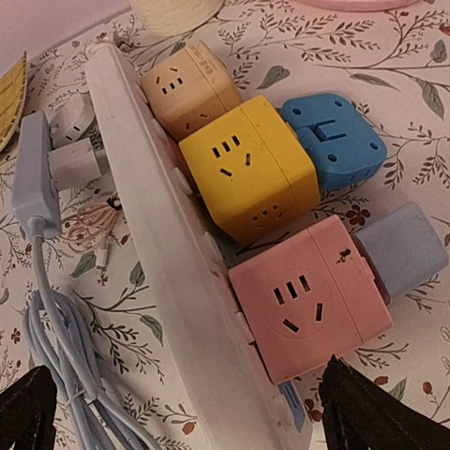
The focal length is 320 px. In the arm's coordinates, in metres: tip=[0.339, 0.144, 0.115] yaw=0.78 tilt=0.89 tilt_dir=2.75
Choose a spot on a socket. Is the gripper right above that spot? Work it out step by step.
Socket: at (174, 244)
Going straight down, the gripper lands at: (217, 377)
Offset right in the image ≈ -0.017 m
Offset up in the image ≈ 0.058 m
Image right, in the arm's axes = (cos(yaw), sin(yaw)) = (cos(0.78), sin(0.78)) = (0.711, 0.703)
Image up, in the arm's axes = (-sin(yaw), cos(yaw)) = (-0.703, 0.711)
Move = offset right × image right + offset up × image up = -0.017 × (0.711, 0.703) + 0.058 × (-0.703, 0.711) = (-0.053, 0.029) m
Target = tip + move = (0.339, 0.144) + (-0.053, 0.029) = (0.286, 0.173) m
Distance to move = √((-0.053)² + 0.029²) = 0.060 m
Lined up (within 0.02 m)? 0.060 ≥ 0.02, so no
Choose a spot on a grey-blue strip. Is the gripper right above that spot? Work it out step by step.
Grey-blue strip: at (34, 172)
Going straight down, the gripper lands at: (217, 377)
Offset right in the image ≈ -0.144 m
Offset up in the image ≈ 0.136 m
Image right, in the arm's axes = (cos(yaw), sin(yaw)) = (cos(0.78), sin(0.78)) = (0.711, 0.703)
Image up, in the arm's axes = (-sin(yaw), cos(yaw)) = (-0.703, 0.711)
Move = offset right × image right + offset up × image up = -0.144 × (0.711, 0.703) + 0.136 × (-0.703, 0.711) = (-0.198, -0.005) m
Target = tip + move = (0.339, 0.144) + (-0.198, -0.005) = (0.141, 0.139) m
Distance to move = √((-0.198)² + (-0.005)²) = 0.198 m
Lined up (within 0.02 m)? 0.198 ≥ 0.02, so no
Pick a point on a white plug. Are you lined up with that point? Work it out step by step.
White plug: at (75, 162)
Going straight down, the gripper lands at: (217, 377)
Offset right in the image ≈ -0.134 m
Offset up in the image ≈ 0.158 m
Image right, in the arm's axes = (cos(yaw), sin(yaw)) = (cos(0.78), sin(0.78)) = (0.711, 0.703)
Image up, in the arm's axes = (-sin(yaw), cos(yaw)) = (-0.703, 0.711)
Move = offset right × image right + offset up × image up = -0.134 × (0.711, 0.703) + 0.158 × (-0.703, 0.711) = (-0.206, 0.018) m
Target = tip + move = (0.339, 0.144) + (-0.206, 0.018) = (0.133, 0.162) m
Distance to move = √((-0.206)² + 0.018²) = 0.207 m
Lined up (within 0.02 m)? 0.207 ≥ 0.02, so no
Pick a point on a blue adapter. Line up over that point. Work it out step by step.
Blue adapter: at (333, 136)
Going straight down, the gripper lands at: (217, 377)
Offset right in the image ≈ 0.065 m
Offset up in the image ≈ 0.126 m
Image right, in the arm's axes = (cos(yaw), sin(yaw)) = (cos(0.78), sin(0.78)) = (0.711, 0.703)
Image up, in the arm's axes = (-sin(yaw), cos(yaw)) = (-0.703, 0.711)
Move = offset right × image right + offset up × image up = 0.065 × (0.711, 0.703) + 0.126 × (-0.703, 0.711) = (-0.042, 0.135) m
Target = tip + move = (0.339, 0.144) + (-0.042, 0.135) = (0.297, 0.279) m
Distance to move = √((-0.042)² + 0.135²) = 0.141 m
Lined up already (within 0.02 m)? 0.141 ≥ 0.02, so no
